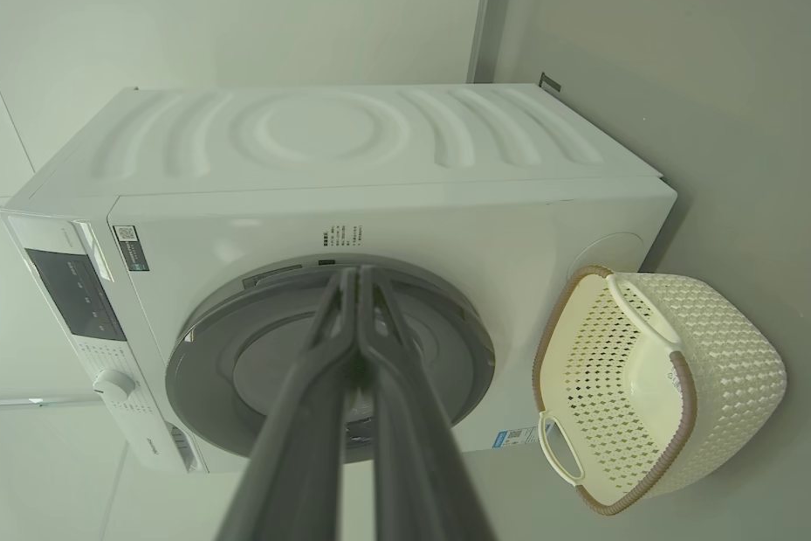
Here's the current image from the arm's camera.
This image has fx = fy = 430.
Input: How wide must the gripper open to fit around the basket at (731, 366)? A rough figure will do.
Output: Probably around 30 cm.
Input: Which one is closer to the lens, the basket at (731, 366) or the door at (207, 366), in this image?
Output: Looks like the basket.
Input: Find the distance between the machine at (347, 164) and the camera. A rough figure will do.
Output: It's roughly 55 cm from the lens.
